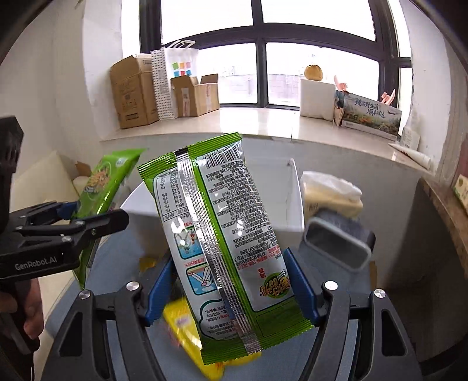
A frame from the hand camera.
Quick check: width of the yellow-green snack packet near 220,234, in centimeters? Digits only.
6.0

Which one is closer up, the yellow-green snack packet near 220,234 or the white box near 317,95?
yellow-green snack packet

